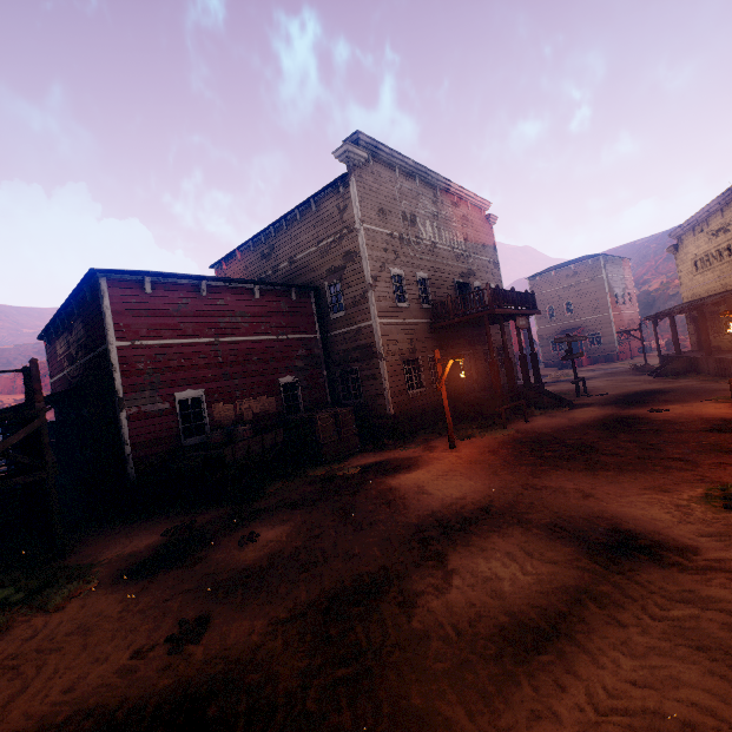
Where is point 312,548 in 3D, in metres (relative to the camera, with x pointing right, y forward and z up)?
(-0.97, 6.81, -3.30)

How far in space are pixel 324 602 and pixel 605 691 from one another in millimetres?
3205

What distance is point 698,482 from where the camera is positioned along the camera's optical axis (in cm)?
698

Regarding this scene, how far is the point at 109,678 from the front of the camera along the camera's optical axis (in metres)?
4.27

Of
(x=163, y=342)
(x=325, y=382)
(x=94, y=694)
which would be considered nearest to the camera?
(x=94, y=694)

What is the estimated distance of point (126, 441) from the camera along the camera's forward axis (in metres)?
10.8

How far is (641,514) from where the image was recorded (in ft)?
20.1

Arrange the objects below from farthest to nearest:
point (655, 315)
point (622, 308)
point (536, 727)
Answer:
point (622, 308) → point (655, 315) → point (536, 727)

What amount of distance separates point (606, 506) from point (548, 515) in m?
1.01

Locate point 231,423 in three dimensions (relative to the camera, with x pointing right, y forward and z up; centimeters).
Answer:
(-475, 1324, -202)

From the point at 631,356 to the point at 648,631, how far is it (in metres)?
42.0

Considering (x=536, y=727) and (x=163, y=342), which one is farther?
(x=163, y=342)

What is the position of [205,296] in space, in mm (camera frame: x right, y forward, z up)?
(-5632, 13159, 2454)

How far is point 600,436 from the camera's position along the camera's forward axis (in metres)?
11.3

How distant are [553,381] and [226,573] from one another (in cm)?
2962

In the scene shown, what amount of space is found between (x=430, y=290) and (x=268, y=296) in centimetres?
806

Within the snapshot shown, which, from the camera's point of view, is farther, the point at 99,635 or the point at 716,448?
the point at 716,448

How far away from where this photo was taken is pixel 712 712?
2.88m

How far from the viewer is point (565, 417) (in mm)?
14778

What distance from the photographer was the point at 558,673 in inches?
134

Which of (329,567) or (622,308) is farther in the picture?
(622,308)

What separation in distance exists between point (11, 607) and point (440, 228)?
67.9 ft

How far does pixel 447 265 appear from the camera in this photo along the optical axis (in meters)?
20.4
